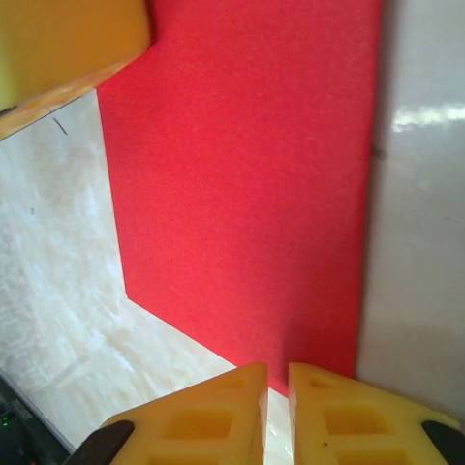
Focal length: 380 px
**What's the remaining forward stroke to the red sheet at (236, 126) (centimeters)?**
1.3 cm in the pointing direction.

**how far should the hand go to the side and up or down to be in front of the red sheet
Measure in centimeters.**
Correction is 0.9 cm left and 5.8 cm up.

